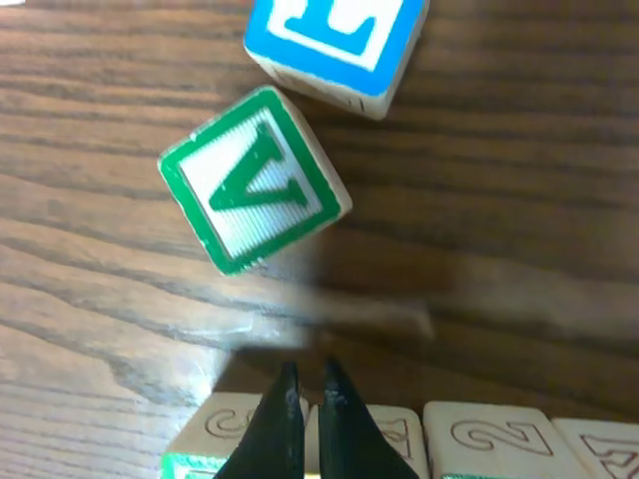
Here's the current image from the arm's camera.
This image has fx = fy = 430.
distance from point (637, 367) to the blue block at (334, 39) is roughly one hundred six millimetres
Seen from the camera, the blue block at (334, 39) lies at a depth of eighty millimetres.
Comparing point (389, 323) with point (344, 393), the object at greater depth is point (389, 323).
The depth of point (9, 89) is one hundred twenty-four millimetres.
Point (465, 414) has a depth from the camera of one hundred ten millimetres.
